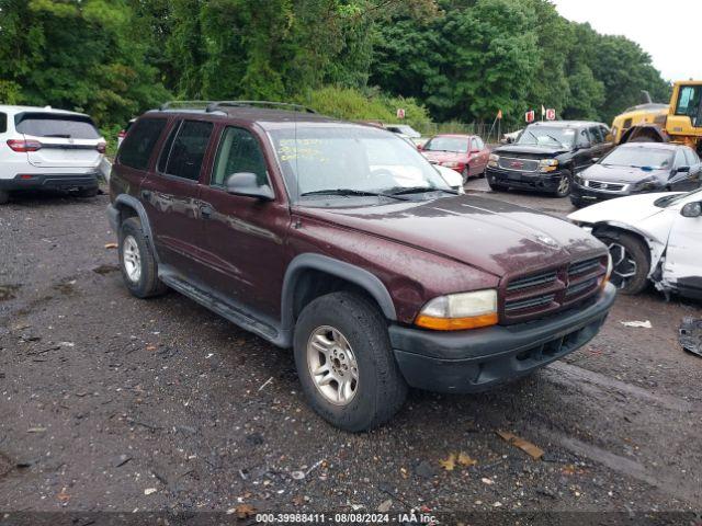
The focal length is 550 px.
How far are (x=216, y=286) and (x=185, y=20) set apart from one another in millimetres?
16362

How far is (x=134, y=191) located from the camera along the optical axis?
538 cm

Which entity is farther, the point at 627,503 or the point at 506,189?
the point at 506,189

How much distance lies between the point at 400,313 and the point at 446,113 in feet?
150

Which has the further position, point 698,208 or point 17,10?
point 17,10

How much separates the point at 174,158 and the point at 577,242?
3.40 metres

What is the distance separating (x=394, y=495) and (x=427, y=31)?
45.5 meters

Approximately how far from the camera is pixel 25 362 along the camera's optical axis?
426 centimetres

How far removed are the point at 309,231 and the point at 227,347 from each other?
5.34 feet

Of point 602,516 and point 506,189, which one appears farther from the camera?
point 506,189

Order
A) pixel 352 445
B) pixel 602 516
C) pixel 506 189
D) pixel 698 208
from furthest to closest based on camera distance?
1. pixel 506 189
2. pixel 698 208
3. pixel 352 445
4. pixel 602 516

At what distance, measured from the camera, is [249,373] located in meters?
4.16

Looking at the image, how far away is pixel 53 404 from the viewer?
3664mm

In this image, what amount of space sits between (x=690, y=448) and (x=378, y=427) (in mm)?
1909

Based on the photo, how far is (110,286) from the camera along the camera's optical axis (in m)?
6.09

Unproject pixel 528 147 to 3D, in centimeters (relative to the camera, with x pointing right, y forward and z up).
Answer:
(467, 1447, 305)

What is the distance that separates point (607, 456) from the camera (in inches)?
128

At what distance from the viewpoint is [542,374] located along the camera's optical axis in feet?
13.9

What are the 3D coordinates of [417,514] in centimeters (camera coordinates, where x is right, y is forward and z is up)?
(33, 276, -127)

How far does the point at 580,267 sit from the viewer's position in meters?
3.44

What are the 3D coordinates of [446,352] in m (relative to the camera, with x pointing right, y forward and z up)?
(0.49, 2.82, -0.46)

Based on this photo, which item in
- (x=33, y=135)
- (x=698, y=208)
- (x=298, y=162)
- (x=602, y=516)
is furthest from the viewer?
(x=33, y=135)

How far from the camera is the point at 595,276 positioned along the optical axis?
3.59 metres
